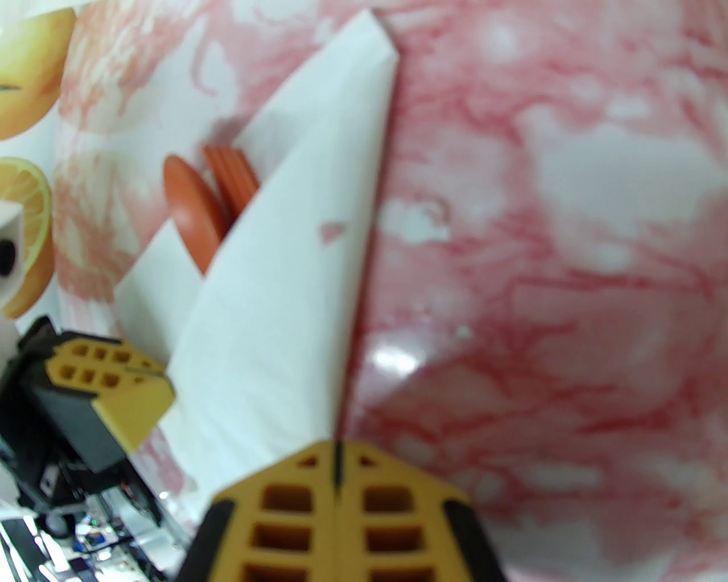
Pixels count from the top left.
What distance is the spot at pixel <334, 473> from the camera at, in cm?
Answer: The estimated depth of the spot at pixel <334, 473> from the camera is 7.2 centimeters.
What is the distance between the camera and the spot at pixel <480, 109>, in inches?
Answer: From the lens, the spot at pixel <480, 109> is about 2.4 inches away.
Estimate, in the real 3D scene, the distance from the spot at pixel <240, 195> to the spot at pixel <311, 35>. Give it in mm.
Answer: A straight line from the spot at pixel <240, 195> to the spot at pixel <311, 35> would be 46 millimeters long.
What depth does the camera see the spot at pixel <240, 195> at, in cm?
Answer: The spot at pixel <240, 195> is at a depth of 8.9 centimeters.
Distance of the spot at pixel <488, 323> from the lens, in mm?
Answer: From where the picture was taken, the spot at pixel <488, 323> is about 68 millimeters away.
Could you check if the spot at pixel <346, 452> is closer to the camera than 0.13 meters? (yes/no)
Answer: yes
